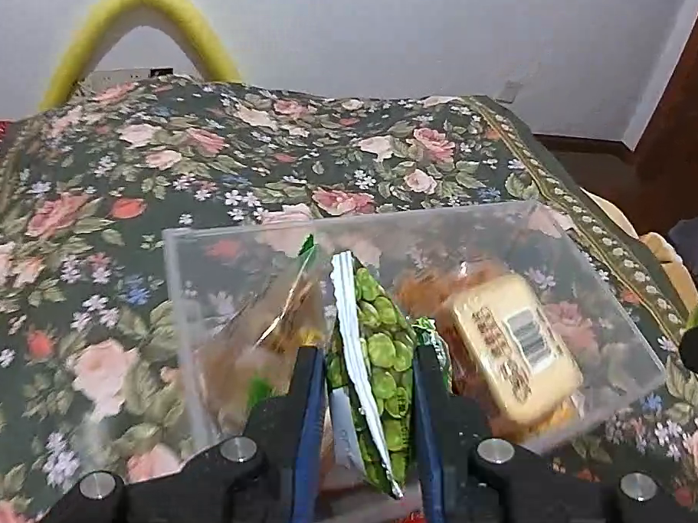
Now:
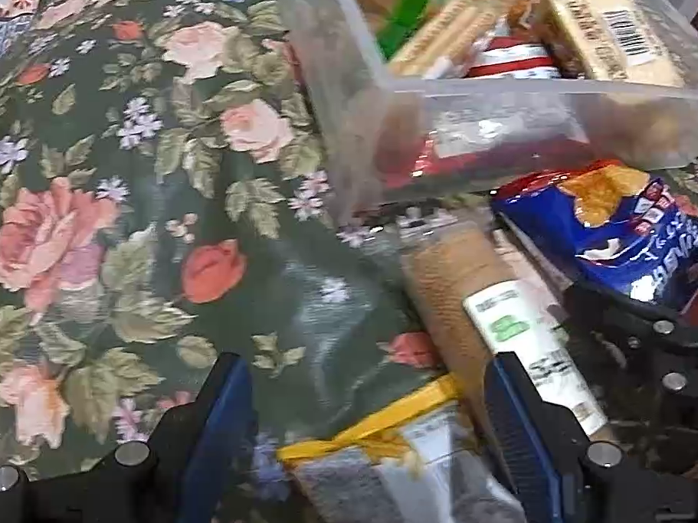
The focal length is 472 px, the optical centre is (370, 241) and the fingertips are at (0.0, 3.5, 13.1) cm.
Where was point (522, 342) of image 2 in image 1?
out of view
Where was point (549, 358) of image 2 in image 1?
out of view
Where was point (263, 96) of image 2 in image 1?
[163, 440]
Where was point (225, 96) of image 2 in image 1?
[129, 441]
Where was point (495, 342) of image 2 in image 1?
out of view
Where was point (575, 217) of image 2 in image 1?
out of view
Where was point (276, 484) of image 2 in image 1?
out of view
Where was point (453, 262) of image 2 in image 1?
out of view
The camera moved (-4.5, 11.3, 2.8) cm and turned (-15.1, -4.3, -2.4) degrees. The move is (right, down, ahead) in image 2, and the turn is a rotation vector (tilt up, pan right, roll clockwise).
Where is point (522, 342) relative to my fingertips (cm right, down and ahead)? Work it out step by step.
Match in image 1: out of view, so can't triangulate
Depth by eye ≈ 14.1 cm
Right of the camera ≈ 4.8 cm
Down from the camera ≈ 3.2 cm
Offset = (right, down, depth) - fingertips = (4.8, 3.2, 14.1) - (0.0, 3.5, 13.1) = (4.8, -0.3, 1.0) cm
If I closed now, would that point be between the fingertips? maybe
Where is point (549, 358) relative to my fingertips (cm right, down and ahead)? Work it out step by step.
Match in image 1: out of view, so can't triangulate
Depth by eye ≈ 13.6 cm
Right of the camera ≈ 5.6 cm
Down from the camera ≈ 3.6 cm
Offset = (right, down, depth) - fingertips = (5.6, 3.6, 13.6) - (0.0, 3.5, 13.1) = (5.6, 0.1, 0.5) cm
If I closed now, would that point be between the fingertips? no
